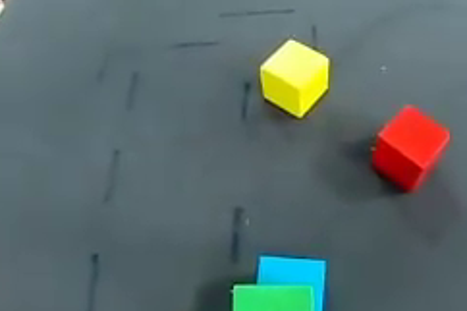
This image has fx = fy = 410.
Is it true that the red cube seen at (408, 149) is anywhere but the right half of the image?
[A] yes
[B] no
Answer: [B]
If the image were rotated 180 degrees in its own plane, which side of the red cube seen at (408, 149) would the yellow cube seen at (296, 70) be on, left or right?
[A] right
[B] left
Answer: [A]
